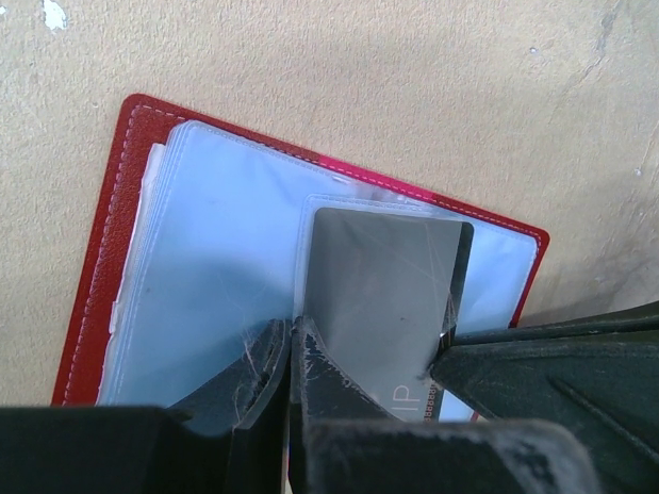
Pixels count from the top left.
What distance is point (500, 138) from the camera at?
Point (500, 138) appears at a camera distance of 17.0 cm.
Order point (536, 77) and point (86, 103) by distance to the camera: which is closest?
When point (536, 77) and point (86, 103) are compared by distance to the camera, the closer is point (86, 103).
Point (200, 142) vs point (590, 284): is the first one farther from the camera? True or false?
False.
distance camera point (463, 87)
Point (463, 87) is at a depth of 16.0 cm.
